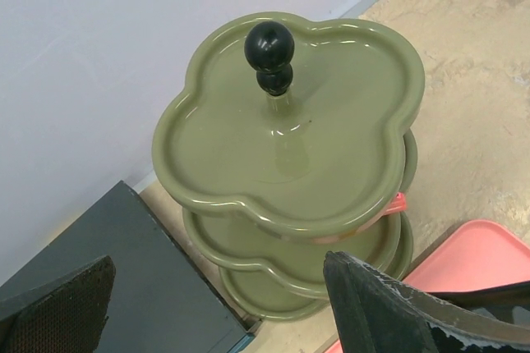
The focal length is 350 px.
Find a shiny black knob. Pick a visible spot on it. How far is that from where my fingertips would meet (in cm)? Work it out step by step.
Where the fingertips would meet: at (224, 260), depth ≈ 14.8 cm
Shiny black knob: at (268, 49), depth ≈ 20.0 cm
Forward = object depth − fingertip depth = 20.0 − 14.8 = 5.2 cm
Right of the fingertips ≈ 2.2 cm
Down from the fingertips ≈ -11.1 cm
Total distance = √(forward² + right² + down²) = √(5.2² + 2.2² + (-11.1)²) = 12.5 cm
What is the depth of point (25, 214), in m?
0.491
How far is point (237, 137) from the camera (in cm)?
26.7
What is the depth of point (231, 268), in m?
0.341
